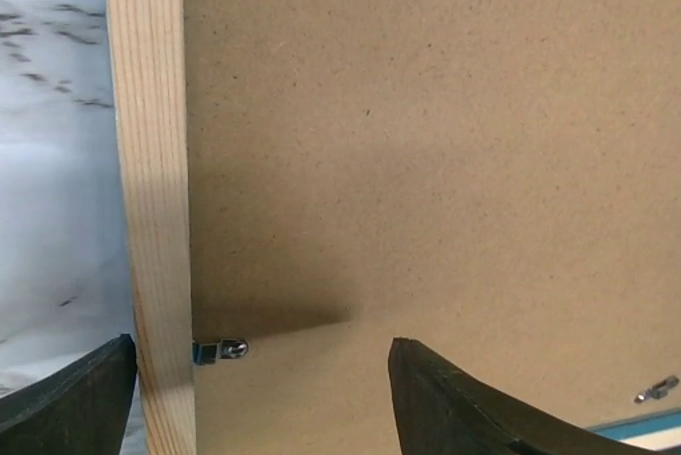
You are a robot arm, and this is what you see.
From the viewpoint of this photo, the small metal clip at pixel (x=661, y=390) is 25.0 cm away.
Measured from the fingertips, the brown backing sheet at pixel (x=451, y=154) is 7.9 cm away.
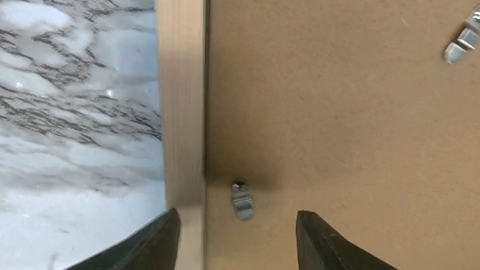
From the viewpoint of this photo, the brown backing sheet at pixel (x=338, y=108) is 15.2 cm away.
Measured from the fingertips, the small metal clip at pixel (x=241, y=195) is 2.0 cm away.
